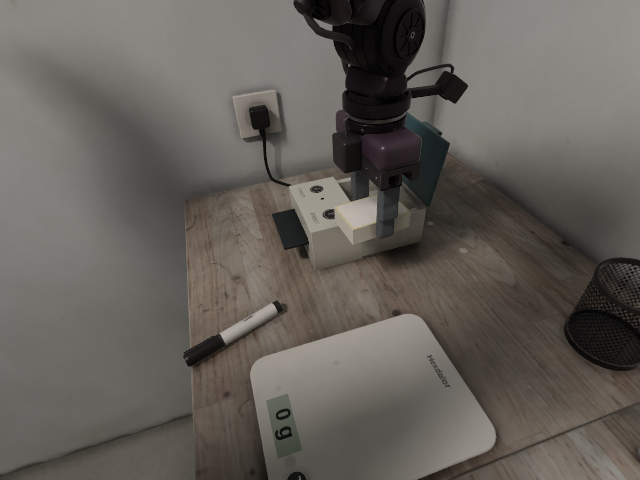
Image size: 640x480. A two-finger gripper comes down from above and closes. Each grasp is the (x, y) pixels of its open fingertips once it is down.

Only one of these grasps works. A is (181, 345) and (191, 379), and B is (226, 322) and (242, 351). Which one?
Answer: B

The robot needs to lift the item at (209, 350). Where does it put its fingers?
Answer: [[227, 320], [248, 349]]

